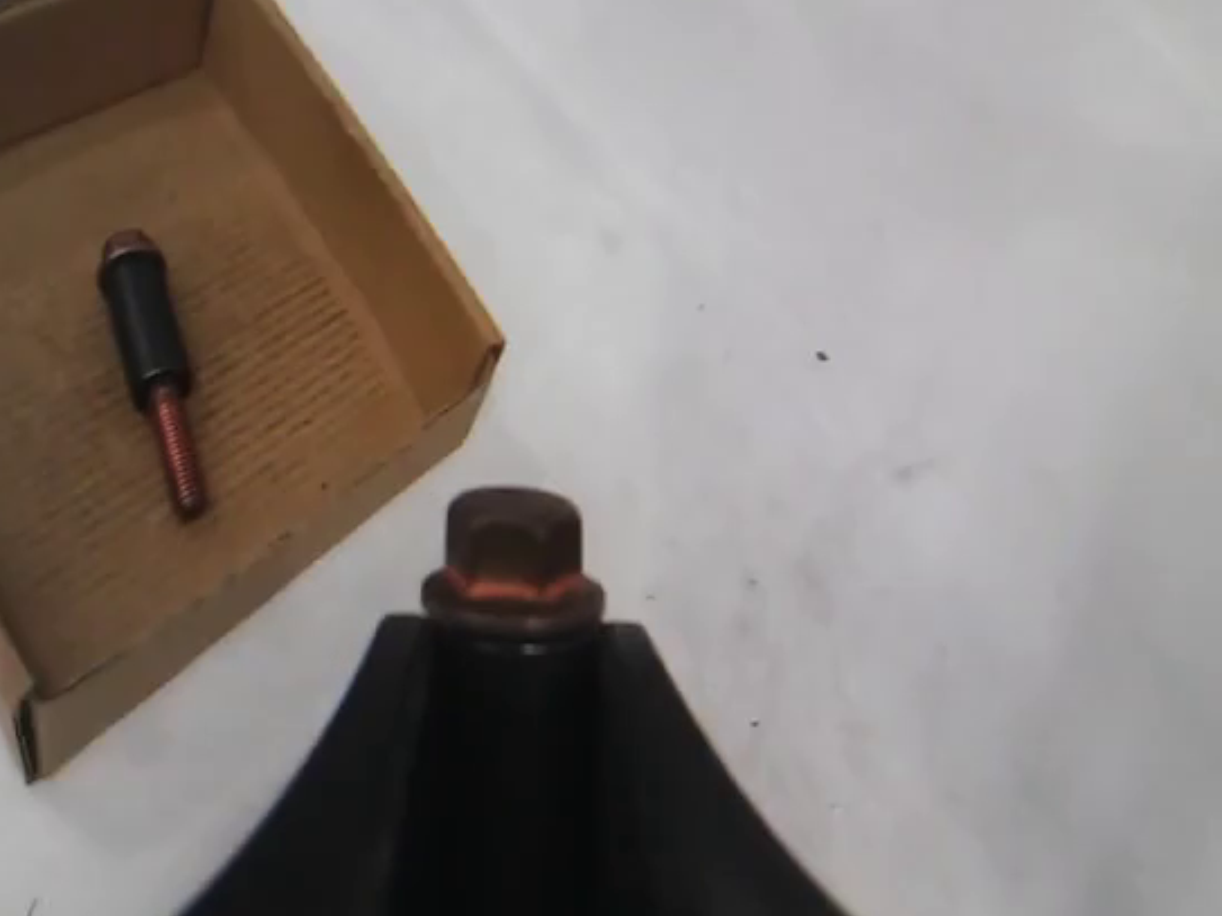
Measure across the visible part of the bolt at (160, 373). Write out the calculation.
True span ≈ 1.6 cm
Edges: (126, 381), (190, 367)
Apparent span = √((190 − 126)² + (381 − 367)²) = 66 px
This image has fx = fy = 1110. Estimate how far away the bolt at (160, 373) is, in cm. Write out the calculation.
Depth = focal length × true span / apparent span = 1110 × 1.6 / 66 = 26.9 cm
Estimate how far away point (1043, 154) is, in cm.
46.7
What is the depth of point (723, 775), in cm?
9.1
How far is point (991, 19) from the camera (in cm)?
51.4
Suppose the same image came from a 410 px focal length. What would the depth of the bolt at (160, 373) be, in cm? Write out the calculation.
Depth = focal length × true span / apparent span = 410 × 1.6 / 66 = 9.9 cm
